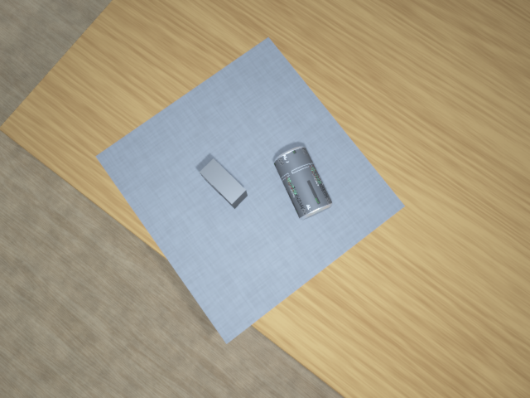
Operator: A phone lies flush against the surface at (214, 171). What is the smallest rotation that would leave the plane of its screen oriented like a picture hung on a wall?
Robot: 90 deg
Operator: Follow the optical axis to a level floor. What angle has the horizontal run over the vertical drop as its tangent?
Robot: 9 deg
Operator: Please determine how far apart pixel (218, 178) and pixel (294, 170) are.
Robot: 0.135 metres
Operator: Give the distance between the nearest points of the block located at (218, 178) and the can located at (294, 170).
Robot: 0.068 metres
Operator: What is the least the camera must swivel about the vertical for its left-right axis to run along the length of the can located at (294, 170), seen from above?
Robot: 66 deg
